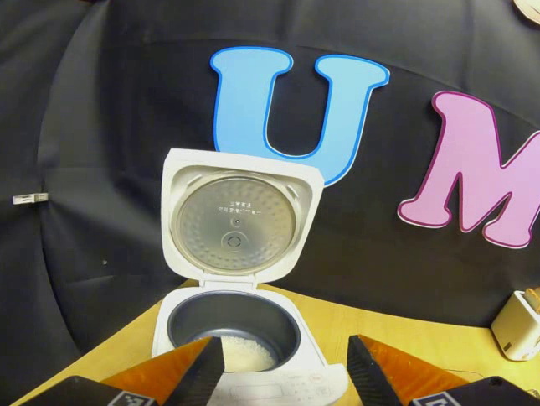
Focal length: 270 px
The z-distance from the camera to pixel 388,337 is 53.4 cm.
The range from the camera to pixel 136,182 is 63.3 cm.
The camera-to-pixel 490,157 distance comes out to 37.2 cm.
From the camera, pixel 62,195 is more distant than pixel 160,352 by 29.0 cm.
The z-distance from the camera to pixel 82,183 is 60.0 cm.
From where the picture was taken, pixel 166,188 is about 36.0 cm away.
